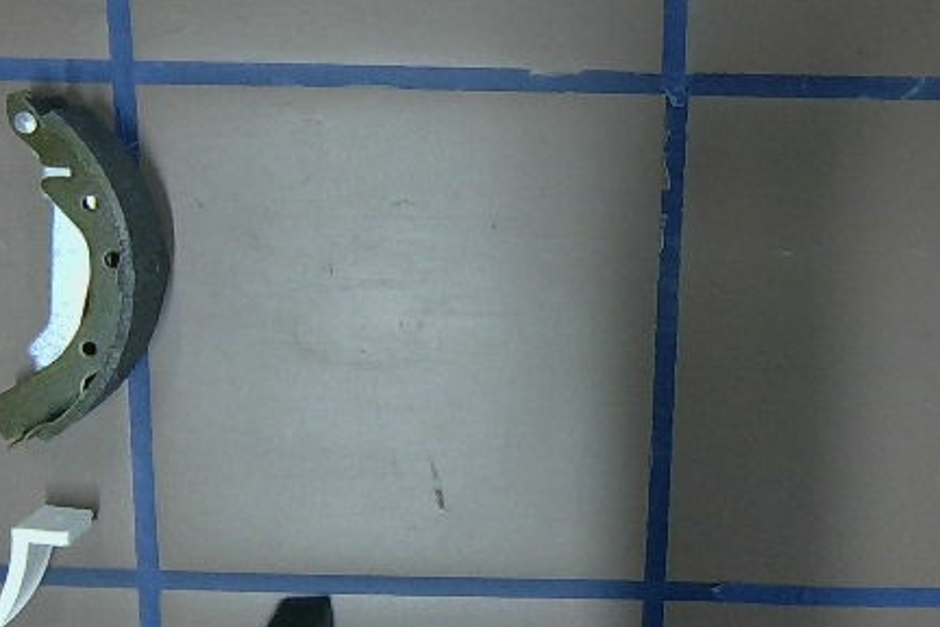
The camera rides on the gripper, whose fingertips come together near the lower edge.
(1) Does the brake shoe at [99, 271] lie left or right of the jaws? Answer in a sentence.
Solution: From the hand's current position, the brake shoe at [99, 271] is to the left.
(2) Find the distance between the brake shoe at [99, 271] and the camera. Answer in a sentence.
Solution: The distance from the camera to the brake shoe at [99, 271] is 0.43 m.
